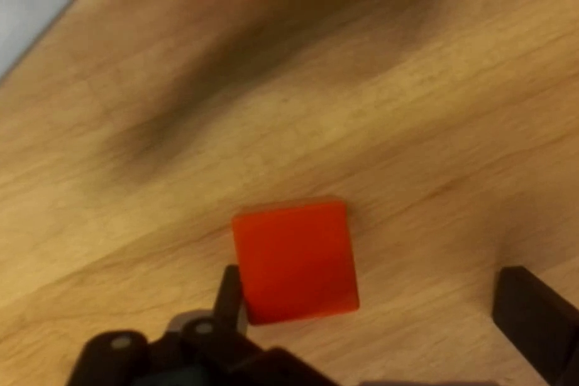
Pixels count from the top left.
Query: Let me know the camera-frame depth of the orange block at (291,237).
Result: 129 mm
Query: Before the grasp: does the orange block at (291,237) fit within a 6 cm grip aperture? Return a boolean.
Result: true
